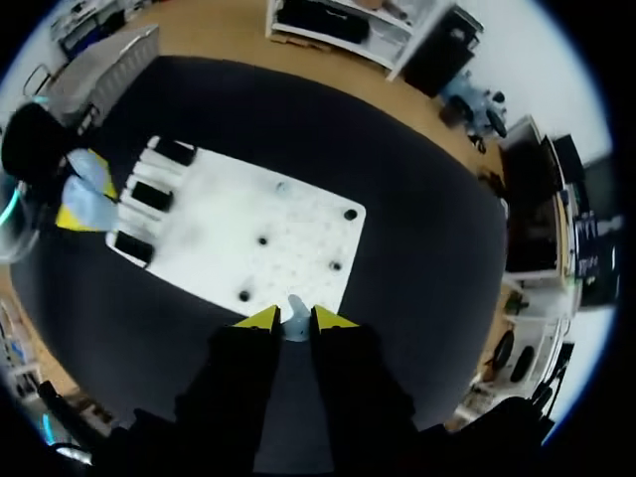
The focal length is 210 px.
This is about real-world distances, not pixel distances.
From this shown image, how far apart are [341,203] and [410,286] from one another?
0.463ft

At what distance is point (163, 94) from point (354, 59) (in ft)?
5.887

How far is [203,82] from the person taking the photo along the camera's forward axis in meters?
0.241

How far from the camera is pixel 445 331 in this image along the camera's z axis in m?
0.241

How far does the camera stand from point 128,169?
20.1 cm

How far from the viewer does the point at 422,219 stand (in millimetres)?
261

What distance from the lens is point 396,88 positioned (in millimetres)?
1310

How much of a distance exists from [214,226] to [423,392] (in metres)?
0.387

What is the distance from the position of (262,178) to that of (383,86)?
1657 mm

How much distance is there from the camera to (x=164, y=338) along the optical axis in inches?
7.22

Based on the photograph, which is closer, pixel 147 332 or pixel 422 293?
pixel 147 332

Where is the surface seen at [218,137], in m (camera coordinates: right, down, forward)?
(-0.109, -0.119, 0.230)

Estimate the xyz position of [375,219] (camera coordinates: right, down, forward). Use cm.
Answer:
(8.6, -1.6, 24.7)

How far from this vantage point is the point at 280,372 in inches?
7.91

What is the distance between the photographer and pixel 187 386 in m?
0.177

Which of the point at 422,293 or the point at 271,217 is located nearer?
the point at 271,217

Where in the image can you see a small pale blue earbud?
(295,309)

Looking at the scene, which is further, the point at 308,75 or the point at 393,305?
the point at 308,75
